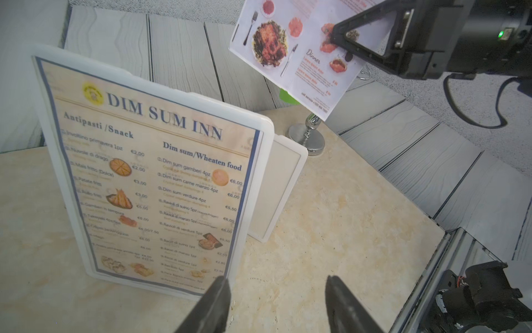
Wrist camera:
To center the gripper's aim on the DIM SUM INN menu at <161, 154>, which vertical direction in the camera picture? Tell me briefly. Answer: Up in the wrist-cam view.
Is the DIM SUM INN menu at <161, 154> on the left or right of the gripper as seen in the photo? Tell me briefly. Answer: Left, no doubt.
